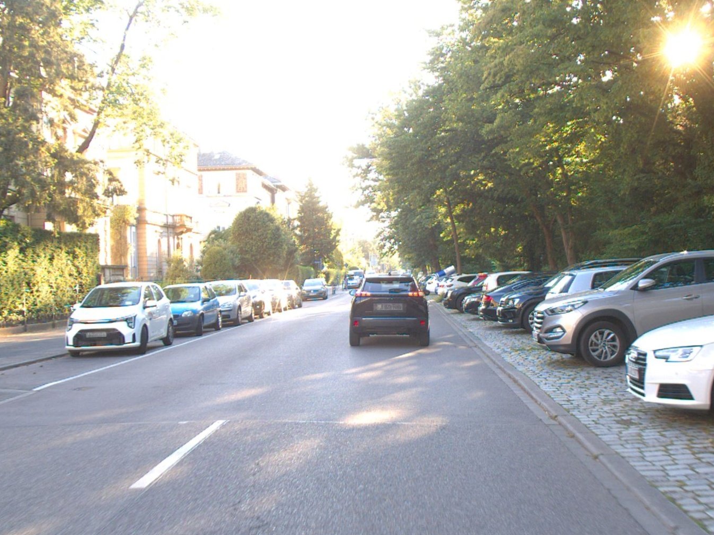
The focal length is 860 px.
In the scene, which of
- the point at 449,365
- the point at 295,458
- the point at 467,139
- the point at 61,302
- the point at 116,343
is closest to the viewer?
the point at 295,458

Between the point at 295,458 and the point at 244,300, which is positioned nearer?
the point at 295,458

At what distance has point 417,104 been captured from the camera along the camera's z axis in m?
41.1

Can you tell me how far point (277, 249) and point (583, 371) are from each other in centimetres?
5101

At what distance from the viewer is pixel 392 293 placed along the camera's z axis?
18.0m

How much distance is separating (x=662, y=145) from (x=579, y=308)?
14.1 meters

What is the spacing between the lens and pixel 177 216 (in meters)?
65.7

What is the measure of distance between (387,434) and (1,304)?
62.9ft

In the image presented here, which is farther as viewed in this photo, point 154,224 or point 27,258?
point 154,224

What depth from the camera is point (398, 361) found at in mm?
15603

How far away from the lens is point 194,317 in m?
23.5

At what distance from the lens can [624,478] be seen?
6.55 metres

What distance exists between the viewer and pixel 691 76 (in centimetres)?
2026

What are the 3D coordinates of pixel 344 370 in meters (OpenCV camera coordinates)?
(-0.21, 1.65, 14.43)

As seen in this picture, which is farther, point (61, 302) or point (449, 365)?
point (61, 302)

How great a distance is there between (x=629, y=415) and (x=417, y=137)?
103 feet

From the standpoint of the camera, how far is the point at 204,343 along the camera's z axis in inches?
833

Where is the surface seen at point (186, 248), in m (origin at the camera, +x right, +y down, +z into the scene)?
(-13.64, -1.48, 68.93)

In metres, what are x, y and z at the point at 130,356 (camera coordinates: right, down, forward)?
(-4.88, 1.81, 18.52)

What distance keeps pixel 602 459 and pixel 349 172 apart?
73.5 metres

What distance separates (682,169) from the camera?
24.5 metres

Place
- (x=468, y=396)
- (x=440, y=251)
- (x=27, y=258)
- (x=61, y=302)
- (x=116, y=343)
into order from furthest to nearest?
1. (x=440, y=251)
2. (x=61, y=302)
3. (x=27, y=258)
4. (x=116, y=343)
5. (x=468, y=396)

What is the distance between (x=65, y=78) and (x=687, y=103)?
1765 cm
